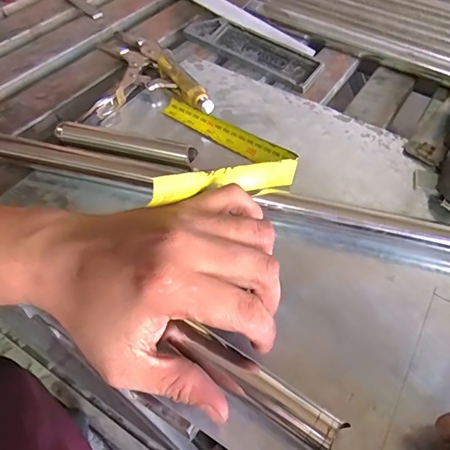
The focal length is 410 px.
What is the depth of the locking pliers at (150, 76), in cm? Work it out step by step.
Edges: (89, 108), (214, 107)
Real span across the line of sight ≈ 14.1 cm
Apparent span = √((214 − 89)² + (108 − 107)²) = 125 px
Distance = focal length × real span / apparent span = 410 × 14.1 / 125 = 46.2 cm
